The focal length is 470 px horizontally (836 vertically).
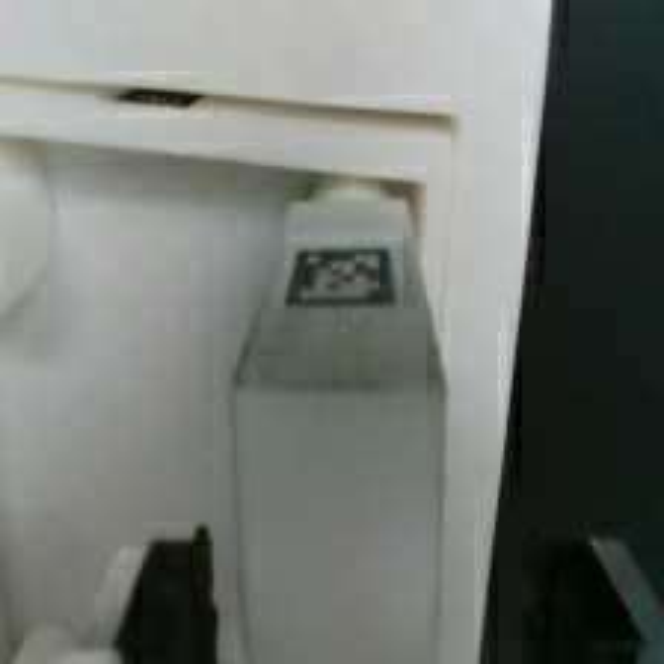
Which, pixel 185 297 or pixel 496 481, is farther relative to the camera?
pixel 185 297

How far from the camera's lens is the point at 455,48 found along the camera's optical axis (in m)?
0.115

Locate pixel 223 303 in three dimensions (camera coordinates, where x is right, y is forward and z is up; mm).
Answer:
(-39, 160, 4)

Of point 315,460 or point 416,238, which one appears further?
point 416,238

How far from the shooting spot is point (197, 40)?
0.378 ft

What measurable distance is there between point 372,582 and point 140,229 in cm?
11.7

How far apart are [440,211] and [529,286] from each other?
4.9 cm

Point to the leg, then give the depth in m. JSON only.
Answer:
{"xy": [339, 386], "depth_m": 0.066}

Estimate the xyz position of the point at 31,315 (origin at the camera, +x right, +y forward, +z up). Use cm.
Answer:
(-10.7, 16.4, 0.2)

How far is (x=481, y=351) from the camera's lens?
131 millimetres

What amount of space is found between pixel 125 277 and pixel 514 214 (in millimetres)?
124

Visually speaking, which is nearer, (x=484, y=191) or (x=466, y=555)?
(x=484, y=191)

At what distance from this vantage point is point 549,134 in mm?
145

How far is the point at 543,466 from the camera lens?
16.9 cm

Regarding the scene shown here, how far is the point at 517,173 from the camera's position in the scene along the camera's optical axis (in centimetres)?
12.0

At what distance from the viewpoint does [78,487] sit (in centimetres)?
17.8

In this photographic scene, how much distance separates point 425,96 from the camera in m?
0.117

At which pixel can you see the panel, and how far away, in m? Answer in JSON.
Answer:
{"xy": [149, 327], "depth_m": 0.163}

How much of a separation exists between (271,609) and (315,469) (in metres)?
0.016
